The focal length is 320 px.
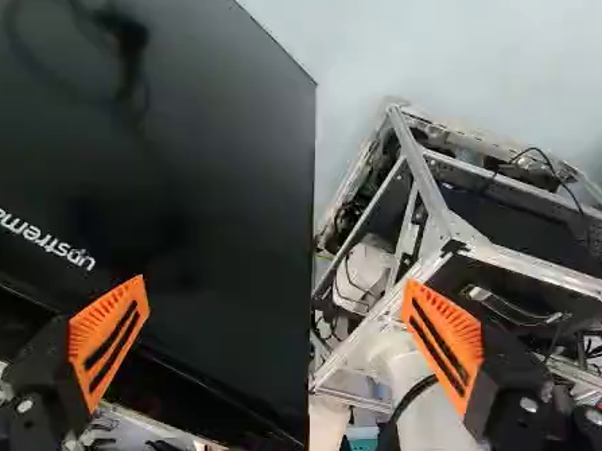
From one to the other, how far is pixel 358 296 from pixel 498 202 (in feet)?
1.08

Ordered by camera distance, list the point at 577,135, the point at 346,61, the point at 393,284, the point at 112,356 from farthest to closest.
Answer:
the point at 577,135
the point at 346,61
the point at 393,284
the point at 112,356

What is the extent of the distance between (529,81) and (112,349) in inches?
40.41

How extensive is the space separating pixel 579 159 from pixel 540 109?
223 millimetres

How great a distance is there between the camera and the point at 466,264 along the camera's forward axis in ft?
1.65

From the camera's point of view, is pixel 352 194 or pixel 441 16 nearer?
pixel 441 16

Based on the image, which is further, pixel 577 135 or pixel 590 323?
pixel 577 135

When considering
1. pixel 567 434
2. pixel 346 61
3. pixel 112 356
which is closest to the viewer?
pixel 567 434

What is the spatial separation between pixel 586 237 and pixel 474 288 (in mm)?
364

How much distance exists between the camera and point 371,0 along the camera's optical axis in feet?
2.35

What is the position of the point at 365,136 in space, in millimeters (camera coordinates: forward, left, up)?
(933, -182, 254)

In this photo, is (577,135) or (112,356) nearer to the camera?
(112,356)

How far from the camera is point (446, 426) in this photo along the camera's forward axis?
1.592 feet

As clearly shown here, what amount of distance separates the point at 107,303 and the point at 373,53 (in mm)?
832

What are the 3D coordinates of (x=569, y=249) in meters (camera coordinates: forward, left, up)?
(0.611, -0.476, -0.043)

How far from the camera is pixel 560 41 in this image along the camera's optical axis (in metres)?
0.76

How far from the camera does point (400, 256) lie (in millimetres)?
532

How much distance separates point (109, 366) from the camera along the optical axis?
135 millimetres

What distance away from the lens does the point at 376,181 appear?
909 millimetres

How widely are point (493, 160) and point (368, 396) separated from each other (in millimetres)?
688

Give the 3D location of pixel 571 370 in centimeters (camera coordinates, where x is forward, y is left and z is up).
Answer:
(50.8, -39.9, -21.5)

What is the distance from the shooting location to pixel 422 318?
0.541ft

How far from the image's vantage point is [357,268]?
66.3cm
